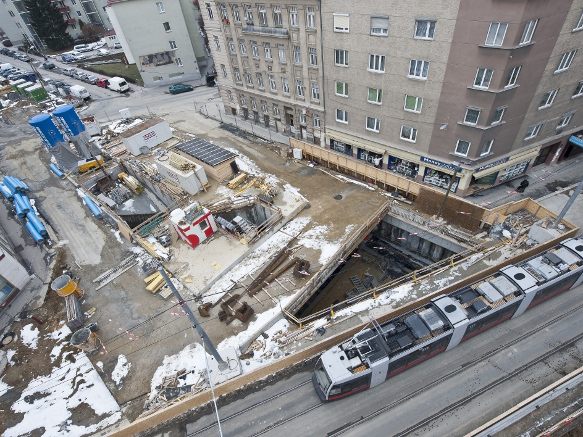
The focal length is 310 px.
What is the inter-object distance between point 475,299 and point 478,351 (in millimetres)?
3694

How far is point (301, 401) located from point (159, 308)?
1276 centimetres

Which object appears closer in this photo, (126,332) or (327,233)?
(126,332)

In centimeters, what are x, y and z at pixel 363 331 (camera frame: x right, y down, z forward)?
(428, 674, 1832)

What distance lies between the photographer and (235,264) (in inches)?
1037

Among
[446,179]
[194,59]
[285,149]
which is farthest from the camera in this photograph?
[194,59]

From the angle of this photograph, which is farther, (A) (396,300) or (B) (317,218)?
(B) (317,218)

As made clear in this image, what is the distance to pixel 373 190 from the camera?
32.0 meters

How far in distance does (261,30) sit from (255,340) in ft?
105

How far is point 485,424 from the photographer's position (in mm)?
16283

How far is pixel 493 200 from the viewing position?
2943 centimetres

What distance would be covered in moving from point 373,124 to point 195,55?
4753 cm

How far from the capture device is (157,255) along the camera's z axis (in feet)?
89.5

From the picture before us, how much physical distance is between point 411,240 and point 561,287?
11810 mm

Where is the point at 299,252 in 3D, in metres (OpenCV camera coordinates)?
(0.72, 2.98, 26.72)

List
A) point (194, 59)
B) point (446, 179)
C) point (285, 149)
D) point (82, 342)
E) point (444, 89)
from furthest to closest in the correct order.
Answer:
1. point (194, 59)
2. point (285, 149)
3. point (446, 179)
4. point (444, 89)
5. point (82, 342)

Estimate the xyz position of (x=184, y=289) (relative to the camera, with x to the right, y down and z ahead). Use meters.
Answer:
(-8.70, 5.75, 25.00)

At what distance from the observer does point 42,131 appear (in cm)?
4106

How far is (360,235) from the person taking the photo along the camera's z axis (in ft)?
90.7

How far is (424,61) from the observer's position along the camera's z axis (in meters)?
25.4

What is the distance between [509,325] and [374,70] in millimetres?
23401

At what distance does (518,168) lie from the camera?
101 ft
